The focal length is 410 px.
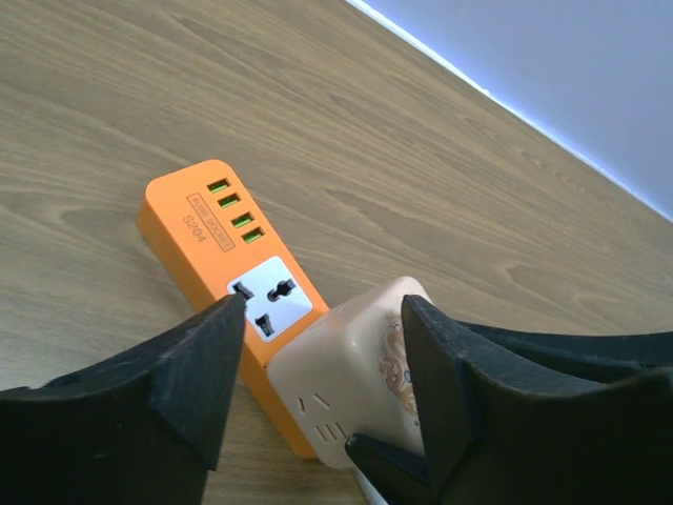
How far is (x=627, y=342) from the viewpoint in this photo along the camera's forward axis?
0.499ft

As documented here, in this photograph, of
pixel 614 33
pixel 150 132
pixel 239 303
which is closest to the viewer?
pixel 239 303

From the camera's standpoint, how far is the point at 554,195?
18.88 inches

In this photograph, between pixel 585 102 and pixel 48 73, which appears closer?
pixel 48 73

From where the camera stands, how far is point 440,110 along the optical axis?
1.365 feet

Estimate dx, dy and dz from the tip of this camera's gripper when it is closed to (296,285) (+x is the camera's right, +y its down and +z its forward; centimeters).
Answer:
(-1.6, -0.3, 5.6)

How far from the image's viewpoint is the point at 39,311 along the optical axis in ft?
0.579

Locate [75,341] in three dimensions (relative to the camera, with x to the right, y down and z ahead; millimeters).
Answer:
(-116, 36, 179)

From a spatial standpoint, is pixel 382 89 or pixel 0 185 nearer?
pixel 0 185

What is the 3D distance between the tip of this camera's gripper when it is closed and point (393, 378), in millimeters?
36

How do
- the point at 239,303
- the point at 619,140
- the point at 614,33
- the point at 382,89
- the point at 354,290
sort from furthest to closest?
the point at 619,140
the point at 614,33
the point at 382,89
the point at 354,290
the point at 239,303

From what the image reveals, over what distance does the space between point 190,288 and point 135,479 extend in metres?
0.133

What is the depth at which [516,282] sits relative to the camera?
372mm

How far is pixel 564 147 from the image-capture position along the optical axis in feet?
1.834

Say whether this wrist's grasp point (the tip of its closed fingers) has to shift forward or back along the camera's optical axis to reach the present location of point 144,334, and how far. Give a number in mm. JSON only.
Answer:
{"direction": "forward", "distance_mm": 45}

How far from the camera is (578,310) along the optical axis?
16.17 inches

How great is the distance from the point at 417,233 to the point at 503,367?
0.250 metres

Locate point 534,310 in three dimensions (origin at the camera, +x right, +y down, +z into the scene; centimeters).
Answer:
(17.6, 4.7, 37.0)

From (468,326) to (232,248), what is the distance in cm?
11.5

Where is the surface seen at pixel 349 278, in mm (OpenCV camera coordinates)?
(7, 13, 273)

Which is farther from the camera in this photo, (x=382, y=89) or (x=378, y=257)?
(x=382, y=89)

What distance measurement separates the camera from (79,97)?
0.222 meters

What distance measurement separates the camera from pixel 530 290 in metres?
0.378

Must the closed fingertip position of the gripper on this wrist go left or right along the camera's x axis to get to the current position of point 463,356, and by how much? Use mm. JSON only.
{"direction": "right", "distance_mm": 33}

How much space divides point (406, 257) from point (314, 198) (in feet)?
0.269

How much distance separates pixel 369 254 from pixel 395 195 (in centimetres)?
6.6

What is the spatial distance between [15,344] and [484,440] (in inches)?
7.33
